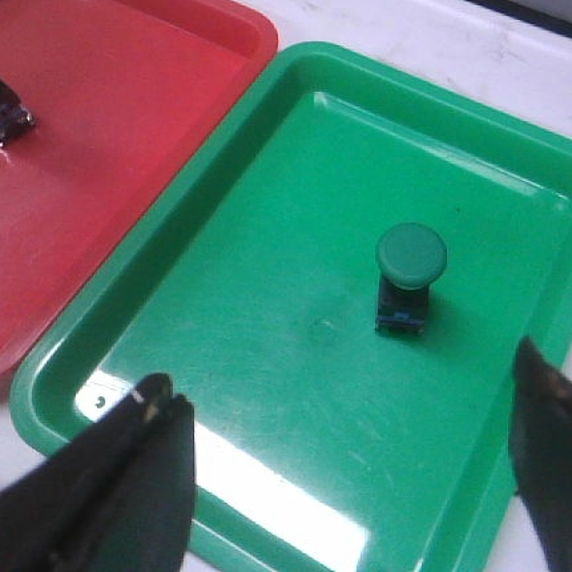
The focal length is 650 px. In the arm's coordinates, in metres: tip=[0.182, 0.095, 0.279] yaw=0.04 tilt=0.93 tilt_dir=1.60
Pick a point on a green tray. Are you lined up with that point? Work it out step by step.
Green tray: at (353, 442)
Going straight down, the gripper lands: below the image
Offset right in the image ≈ 0.005 m
Offset up in the image ≈ 0.066 m
Image right, in the arm's axes = (cos(yaw), sin(yaw)) = (cos(0.04), sin(0.04)) = (0.999, 0.040)
Image up, in the arm's axes = (-sin(yaw), cos(yaw)) = (-0.040, 0.999)
Move = offset right × image right + offset up × image up = 0.005 × (0.999, 0.040) + 0.066 × (-0.040, 0.999) = (0.002, 0.066) m
Goal = tip + move = (0.182, 0.095) + (0.002, 0.066) = (0.184, 0.161) m
Length of the move = √(0.002² + 0.066²) = 0.066 m
Lined up (within 0.02 m)? 0.066 ≥ 0.02, so no
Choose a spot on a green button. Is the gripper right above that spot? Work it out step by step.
Green button: at (411, 252)
Going straight down, the gripper lands: below the image
Offset right in the image ≈ 0.037 m
Offset up in the image ≈ 0.143 m
Image right, in the arm's axes = (cos(yaw), sin(yaw)) = (cos(0.04), sin(0.04)) = (0.999, 0.040)
Image up, in the arm's axes = (-sin(yaw), cos(yaw)) = (-0.040, 0.999)
Move = offset right × image right + offset up × image up = 0.037 × (0.999, 0.040) + 0.143 × (-0.040, 0.999) = (0.031, 0.144) m
Goal = tip + move = (0.182, 0.095) + (0.031, 0.144) = (0.213, 0.239) m
Length of the move = √(0.031² + 0.144²) = 0.147 m
Lined up (within 0.02 m)? 0.147 ≥ 0.02, so no
